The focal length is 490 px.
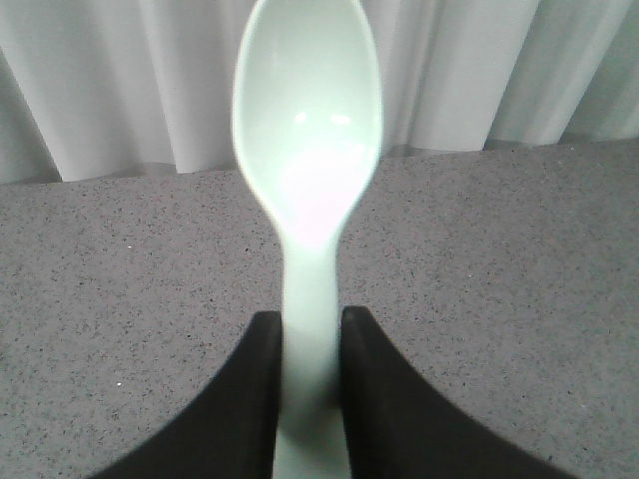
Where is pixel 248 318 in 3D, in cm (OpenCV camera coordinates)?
(-6.4, 10.6, 52.6)

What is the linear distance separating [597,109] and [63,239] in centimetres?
74.5

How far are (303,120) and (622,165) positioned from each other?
28.64 inches

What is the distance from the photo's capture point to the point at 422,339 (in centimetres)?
51.6

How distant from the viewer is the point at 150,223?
1.997 ft

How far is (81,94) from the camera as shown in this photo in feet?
1.978

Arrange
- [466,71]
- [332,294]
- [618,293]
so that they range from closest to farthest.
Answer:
[332,294] < [618,293] < [466,71]

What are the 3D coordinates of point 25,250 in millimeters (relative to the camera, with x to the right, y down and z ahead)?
(-327, 36, 578)

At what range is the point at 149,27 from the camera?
0.514m

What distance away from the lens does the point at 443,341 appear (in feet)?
1.689

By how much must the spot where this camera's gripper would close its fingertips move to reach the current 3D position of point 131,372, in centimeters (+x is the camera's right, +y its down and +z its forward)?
(-17.3, 11.9, 36.6)

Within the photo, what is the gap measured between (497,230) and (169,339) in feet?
1.327

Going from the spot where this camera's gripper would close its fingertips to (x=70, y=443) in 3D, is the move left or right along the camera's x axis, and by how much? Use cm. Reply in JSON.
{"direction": "left", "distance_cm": 21.2}

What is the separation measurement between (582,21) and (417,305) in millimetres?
394

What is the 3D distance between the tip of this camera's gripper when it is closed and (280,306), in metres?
0.421

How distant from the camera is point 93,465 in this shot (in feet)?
1.423

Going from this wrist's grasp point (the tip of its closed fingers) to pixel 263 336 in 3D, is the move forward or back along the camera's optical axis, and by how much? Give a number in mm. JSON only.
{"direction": "back", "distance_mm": 19}

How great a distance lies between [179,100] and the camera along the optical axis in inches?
23.42

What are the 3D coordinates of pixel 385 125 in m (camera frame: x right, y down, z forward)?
(0.104, -0.128, 0.674)

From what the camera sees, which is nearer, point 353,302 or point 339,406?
point 339,406

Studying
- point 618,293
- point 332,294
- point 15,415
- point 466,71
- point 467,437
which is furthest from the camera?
point 466,71

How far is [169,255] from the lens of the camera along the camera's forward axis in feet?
1.891

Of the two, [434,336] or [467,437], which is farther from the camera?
[434,336]

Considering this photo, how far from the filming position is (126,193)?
0.642 m

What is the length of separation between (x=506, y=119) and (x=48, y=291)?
2.091 ft

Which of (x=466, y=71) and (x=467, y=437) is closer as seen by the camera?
(x=467, y=437)

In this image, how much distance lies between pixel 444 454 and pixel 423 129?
686mm
